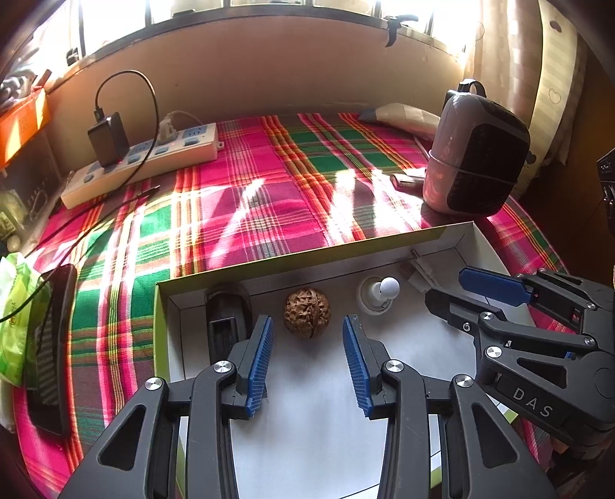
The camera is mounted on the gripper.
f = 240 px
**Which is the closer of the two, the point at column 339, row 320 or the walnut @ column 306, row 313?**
Closer: the walnut @ column 306, row 313

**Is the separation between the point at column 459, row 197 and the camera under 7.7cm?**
No

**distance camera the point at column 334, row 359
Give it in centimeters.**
Looks like 13.2cm.

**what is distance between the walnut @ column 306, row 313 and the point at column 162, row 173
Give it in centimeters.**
I get 25.1cm.

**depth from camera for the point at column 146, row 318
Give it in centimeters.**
The camera is 13.6cm from the point at column 146, row 318.

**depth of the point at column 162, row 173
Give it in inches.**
About 9.4in.

